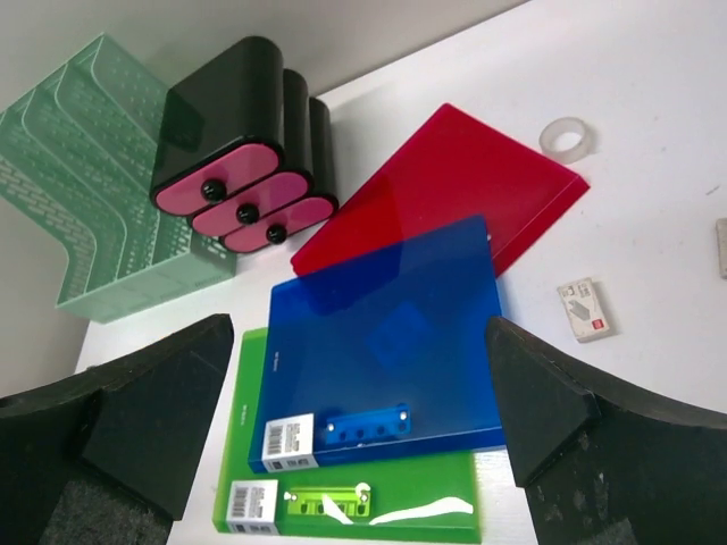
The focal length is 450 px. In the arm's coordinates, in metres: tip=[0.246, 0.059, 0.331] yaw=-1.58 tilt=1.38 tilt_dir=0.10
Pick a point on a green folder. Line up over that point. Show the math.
Green folder: pixel (420, 499)
Where the gripper would land: (546, 434)
Gap right in the image ~ -0.124 m
Gap up in the image ~ -0.051 m
Image right, in the arm's axes = (cos(yaw), sin(yaw)) = (cos(-1.58), sin(-1.58)) = (-0.009, -1.000)
Image up, in the arm's axes = (-sin(yaw), cos(yaw)) = (1.000, -0.009)
Move = gap right * image right + gap up * image up = -0.124 * (-0.009, -1.000) + (-0.051) * (1.000, -0.009) = (-0.050, 0.124) m
Goal = tip + move = (0.246, 0.059) + (-0.050, 0.124) = (0.196, 0.183) m
Distance to move = sqrt((-0.050)**2 + 0.124**2) = 0.134 m
Lined up before the move (within 0.02 m)? 0.134 >= 0.02, so no
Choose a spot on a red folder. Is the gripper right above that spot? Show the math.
Red folder: pixel (458, 170)
Where the gripper would land: (546, 434)
Gap right in the image ~ -0.053 m
Gap up in the image ~ 0.313 m
Image right, in the arm's axes = (cos(yaw), sin(yaw)) = (cos(-1.58), sin(-1.58)) = (-0.009, -1.000)
Image up, in the arm's axes = (-sin(yaw), cos(yaw)) = (1.000, -0.009)
Move = gap right * image right + gap up * image up = -0.053 * (-0.009, -1.000) + 0.313 * (1.000, -0.009) = (0.313, 0.050) m
Goal = tip + move = (0.246, 0.059) + (0.313, 0.050) = (0.559, 0.109) m
Distance to move = sqrt(0.313**2 + 0.050**2) = 0.317 m
Lined up (within 0.02 m)? 0.317 >= 0.02, so no
